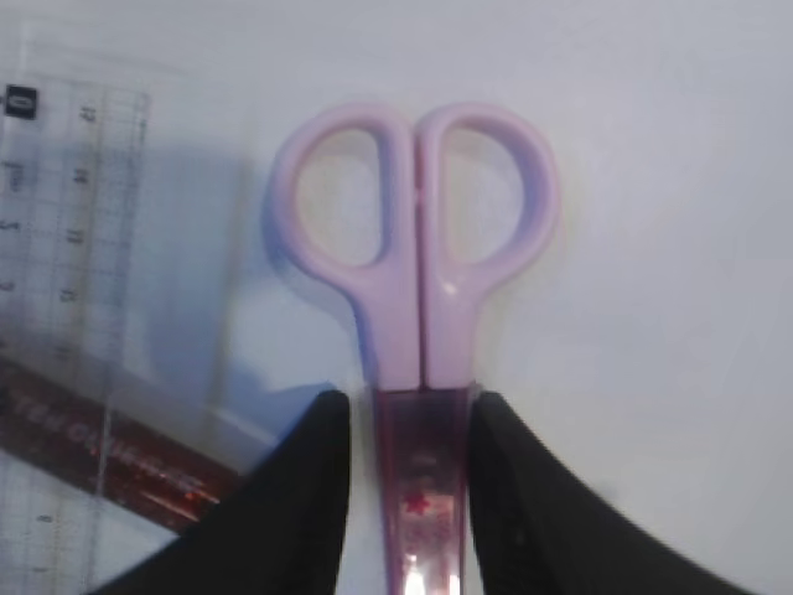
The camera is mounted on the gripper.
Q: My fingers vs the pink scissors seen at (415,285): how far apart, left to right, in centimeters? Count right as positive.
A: 0.1
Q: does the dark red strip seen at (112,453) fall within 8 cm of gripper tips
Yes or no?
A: Yes.
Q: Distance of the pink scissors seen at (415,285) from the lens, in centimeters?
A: 10.2
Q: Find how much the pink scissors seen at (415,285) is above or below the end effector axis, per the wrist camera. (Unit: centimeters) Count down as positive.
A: -3.5
